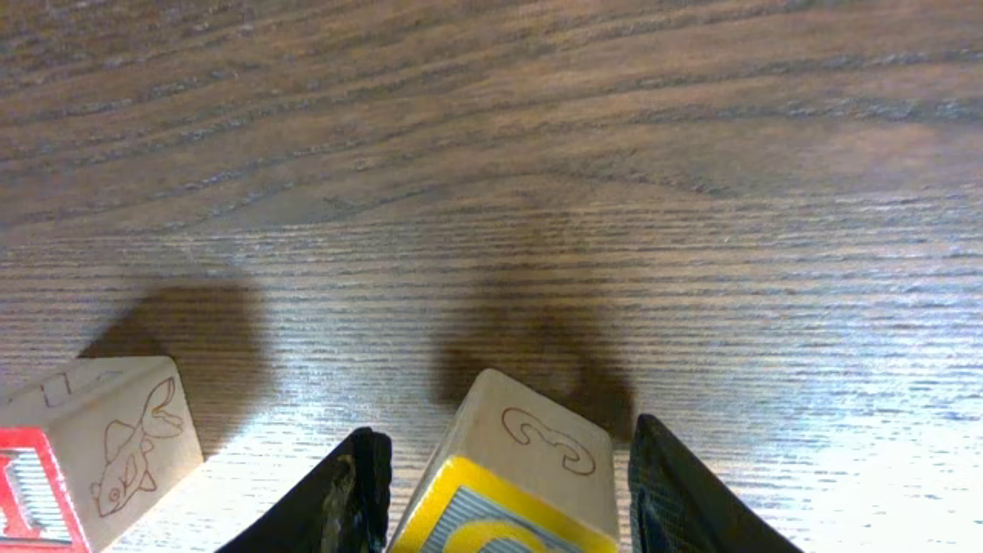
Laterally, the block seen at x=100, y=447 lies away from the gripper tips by 0.08 m left.
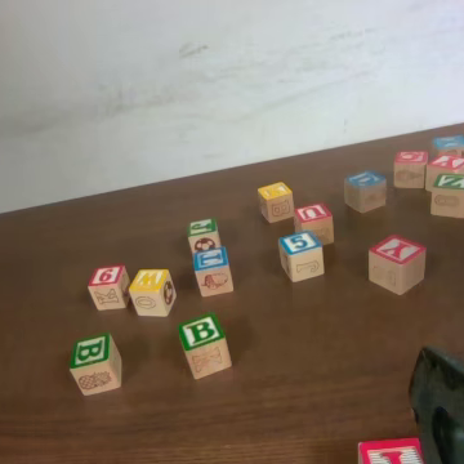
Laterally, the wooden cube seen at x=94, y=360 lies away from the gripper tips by 0.06 m left.
